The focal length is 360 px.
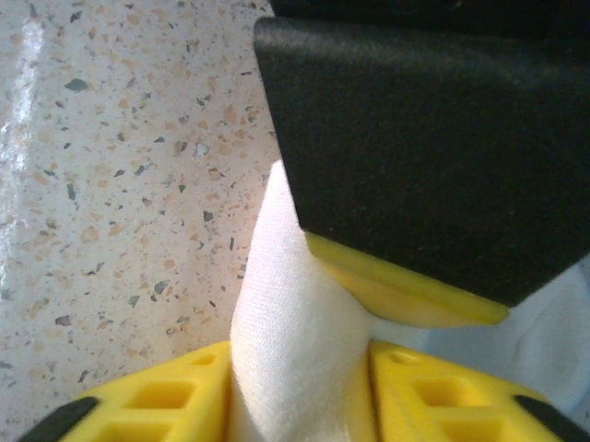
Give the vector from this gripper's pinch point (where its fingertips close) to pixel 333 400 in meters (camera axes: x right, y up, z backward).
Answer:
(0.006, -0.002, 0.018)

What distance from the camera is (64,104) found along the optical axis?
94 millimetres

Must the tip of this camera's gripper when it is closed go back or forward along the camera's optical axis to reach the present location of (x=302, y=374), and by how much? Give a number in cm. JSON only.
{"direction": "back", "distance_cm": 1.9}

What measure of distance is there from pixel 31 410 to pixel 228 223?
6.7 cm

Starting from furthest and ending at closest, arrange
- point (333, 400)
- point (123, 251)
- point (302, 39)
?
point (123, 251)
point (333, 400)
point (302, 39)

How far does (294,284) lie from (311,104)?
39mm

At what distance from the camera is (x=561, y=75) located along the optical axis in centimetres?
3.8

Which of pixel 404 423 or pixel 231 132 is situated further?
pixel 231 132

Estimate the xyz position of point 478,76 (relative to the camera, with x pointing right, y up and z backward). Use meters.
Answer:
(0.021, 0.017, -0.041)

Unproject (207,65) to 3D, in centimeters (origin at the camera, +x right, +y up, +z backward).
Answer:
(-2.6, 4.6, -10.4)

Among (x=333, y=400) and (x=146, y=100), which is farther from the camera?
(x=146, y=100)

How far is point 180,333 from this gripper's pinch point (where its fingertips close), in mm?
34

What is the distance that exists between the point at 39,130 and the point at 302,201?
7.6 centimetres

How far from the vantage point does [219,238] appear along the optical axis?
103 mm

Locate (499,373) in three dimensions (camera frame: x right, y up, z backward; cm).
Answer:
(6.9, -5.1, -12.2)

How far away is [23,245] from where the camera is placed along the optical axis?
0.090 metres

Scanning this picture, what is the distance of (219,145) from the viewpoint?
0.104m

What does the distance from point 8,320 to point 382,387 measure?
91mm

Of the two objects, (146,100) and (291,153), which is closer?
(291,153)

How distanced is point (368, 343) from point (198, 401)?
0.042 metres

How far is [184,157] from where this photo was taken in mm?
102

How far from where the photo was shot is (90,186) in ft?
0.312

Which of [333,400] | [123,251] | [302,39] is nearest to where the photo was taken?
[302,39]

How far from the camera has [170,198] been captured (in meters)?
0.100

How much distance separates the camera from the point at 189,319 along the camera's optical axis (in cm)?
10.0

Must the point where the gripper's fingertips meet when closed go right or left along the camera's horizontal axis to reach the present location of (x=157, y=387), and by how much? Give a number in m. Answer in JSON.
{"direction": "left", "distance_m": 0.029}

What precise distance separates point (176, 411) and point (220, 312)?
1.70 inches
